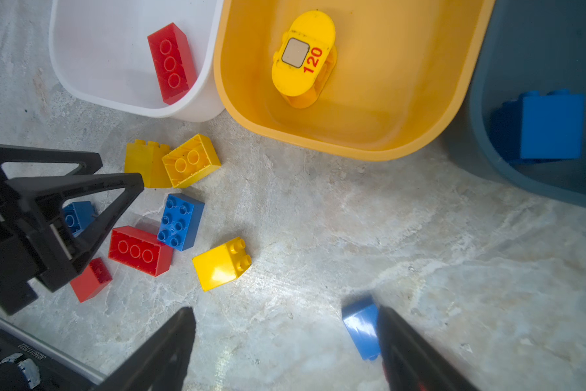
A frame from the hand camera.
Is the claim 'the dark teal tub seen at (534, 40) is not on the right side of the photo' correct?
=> no
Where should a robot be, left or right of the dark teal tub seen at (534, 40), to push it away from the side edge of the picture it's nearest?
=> right
